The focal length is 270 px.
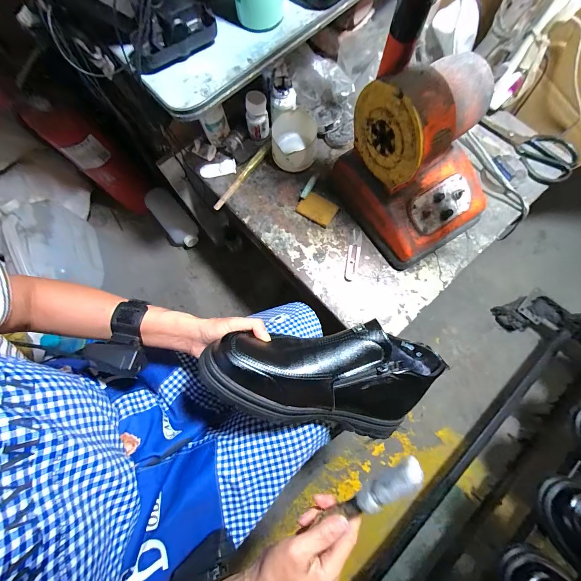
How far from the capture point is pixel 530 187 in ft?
1.72

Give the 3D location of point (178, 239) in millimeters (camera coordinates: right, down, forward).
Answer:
(-366, -167, 895)

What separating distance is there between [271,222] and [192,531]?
489mm

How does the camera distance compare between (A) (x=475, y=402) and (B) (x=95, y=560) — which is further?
(A) (x=475, y=402)

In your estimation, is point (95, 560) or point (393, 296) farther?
point (393, 296)

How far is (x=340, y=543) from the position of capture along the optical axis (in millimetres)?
270

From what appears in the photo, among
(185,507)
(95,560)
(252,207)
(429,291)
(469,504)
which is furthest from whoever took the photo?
(469,504)

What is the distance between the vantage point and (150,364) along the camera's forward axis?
42.7 centimetres

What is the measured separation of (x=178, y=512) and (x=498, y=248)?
1.09 m

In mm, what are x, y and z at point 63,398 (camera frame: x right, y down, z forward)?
(-203, 96, 244)

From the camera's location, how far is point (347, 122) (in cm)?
56.4

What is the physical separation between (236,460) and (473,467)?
798 millimetres

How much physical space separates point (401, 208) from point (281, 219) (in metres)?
0.22

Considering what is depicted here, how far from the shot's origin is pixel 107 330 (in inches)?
13.77

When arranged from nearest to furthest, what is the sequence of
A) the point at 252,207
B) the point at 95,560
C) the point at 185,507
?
the point at 95,560 < the point at 185,507 < the point at 252,207

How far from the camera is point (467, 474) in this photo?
31.24 inches

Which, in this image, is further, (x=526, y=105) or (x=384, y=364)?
(x=526, y=105)

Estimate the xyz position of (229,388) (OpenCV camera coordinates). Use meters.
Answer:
(-0.065, 0.104, 0.293)

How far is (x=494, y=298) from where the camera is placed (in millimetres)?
880

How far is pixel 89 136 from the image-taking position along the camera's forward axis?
67.8 cm

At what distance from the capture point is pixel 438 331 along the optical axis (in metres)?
0.85

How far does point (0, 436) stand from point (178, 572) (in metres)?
0.30

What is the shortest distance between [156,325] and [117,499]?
7.02 inches
